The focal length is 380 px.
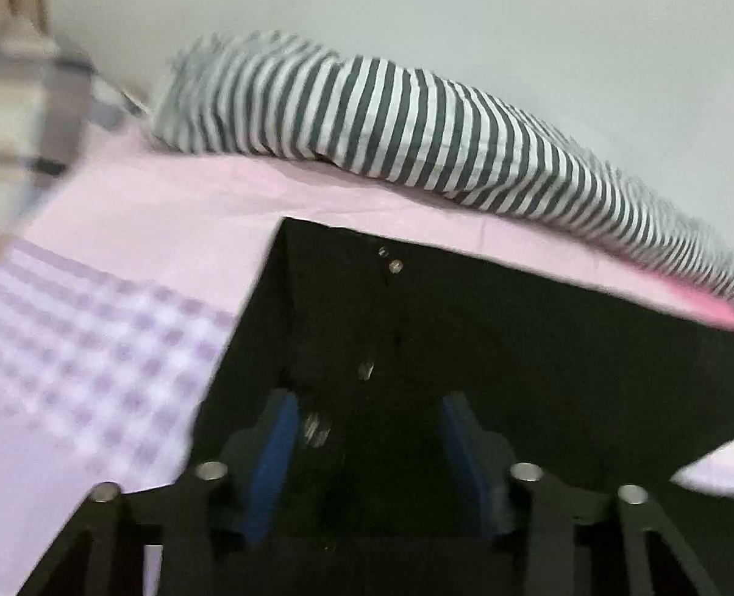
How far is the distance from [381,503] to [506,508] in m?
0.149

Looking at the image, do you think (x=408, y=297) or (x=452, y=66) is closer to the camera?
(x=408, y=297)

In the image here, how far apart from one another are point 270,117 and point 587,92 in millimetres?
422

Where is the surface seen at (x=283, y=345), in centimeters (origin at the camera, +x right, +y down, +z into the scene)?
(-5.5, 3.1, 24.4)

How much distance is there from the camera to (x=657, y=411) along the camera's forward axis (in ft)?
0.898

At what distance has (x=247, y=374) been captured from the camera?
229 mm

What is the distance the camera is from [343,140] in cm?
31.8

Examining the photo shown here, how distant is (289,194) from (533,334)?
24.6 cm

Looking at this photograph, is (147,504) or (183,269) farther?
(183,269)

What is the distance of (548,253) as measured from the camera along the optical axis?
0.364 m

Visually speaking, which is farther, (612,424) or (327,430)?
(612,424)

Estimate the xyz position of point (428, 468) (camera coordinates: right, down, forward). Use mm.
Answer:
(38, 105, 215)

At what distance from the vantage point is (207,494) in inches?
2.61

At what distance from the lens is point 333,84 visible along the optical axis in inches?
11.77

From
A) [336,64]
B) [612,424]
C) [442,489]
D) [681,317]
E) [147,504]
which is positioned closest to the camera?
[147,504]

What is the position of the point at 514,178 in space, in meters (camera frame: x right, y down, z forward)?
(0.143, -0.116, 0.333)

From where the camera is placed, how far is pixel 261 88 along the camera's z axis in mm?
297

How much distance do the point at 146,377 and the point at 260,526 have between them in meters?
0.183

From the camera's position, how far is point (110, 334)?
0.720ft

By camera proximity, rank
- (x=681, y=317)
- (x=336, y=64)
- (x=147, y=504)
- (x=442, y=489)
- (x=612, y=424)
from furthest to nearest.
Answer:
(x=681, y=317)
(x=336, y=64)
(x=612, y=424)
(x=442, y=489)
(x=147, y=504)

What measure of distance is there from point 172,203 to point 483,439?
1.029 ft

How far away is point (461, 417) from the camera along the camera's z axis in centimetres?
10.3

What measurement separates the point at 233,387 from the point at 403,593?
16.4 cm
